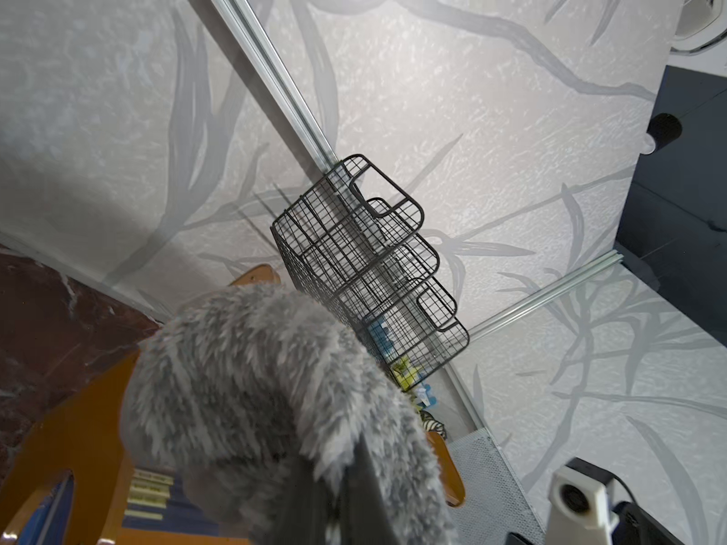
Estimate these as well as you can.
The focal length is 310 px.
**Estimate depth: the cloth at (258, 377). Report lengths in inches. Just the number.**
3.4

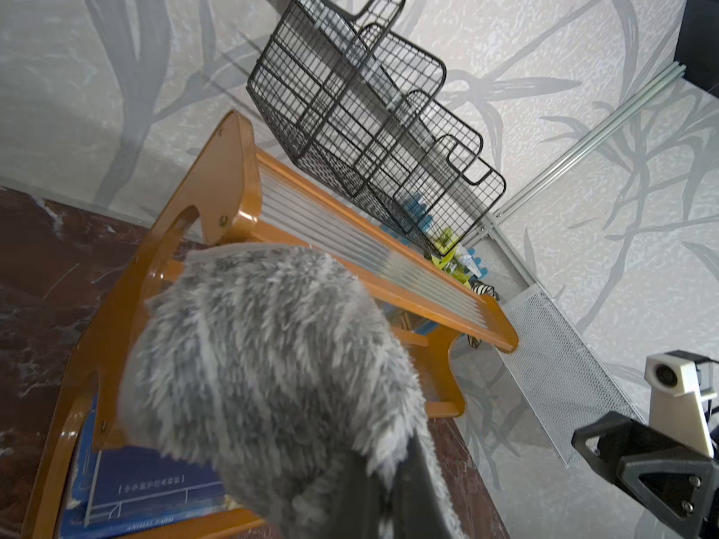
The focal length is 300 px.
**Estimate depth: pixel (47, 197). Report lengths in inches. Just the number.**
16.4

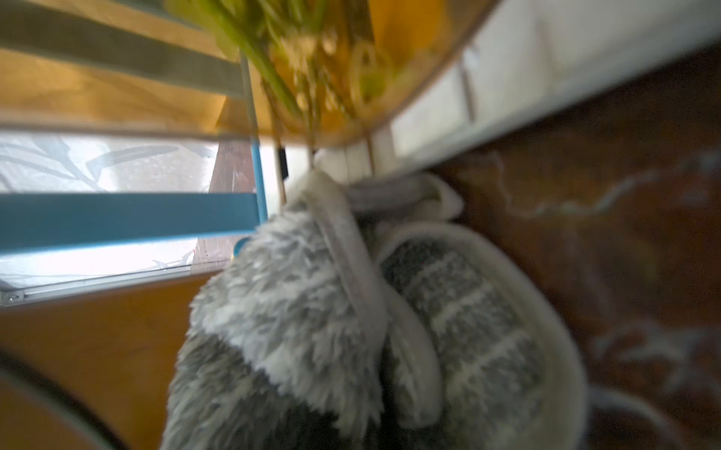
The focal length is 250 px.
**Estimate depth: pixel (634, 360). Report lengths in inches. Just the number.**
1.8

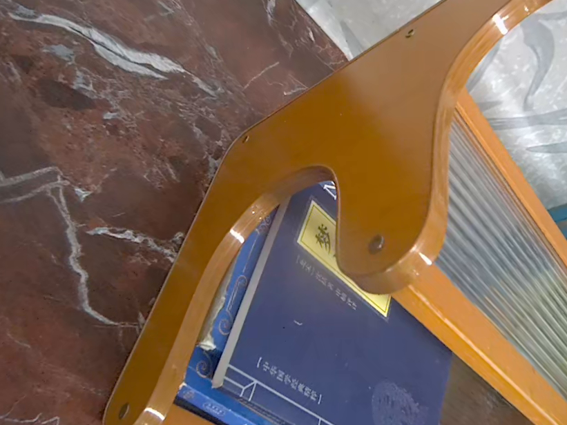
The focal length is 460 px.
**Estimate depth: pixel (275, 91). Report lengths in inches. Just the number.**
15.4

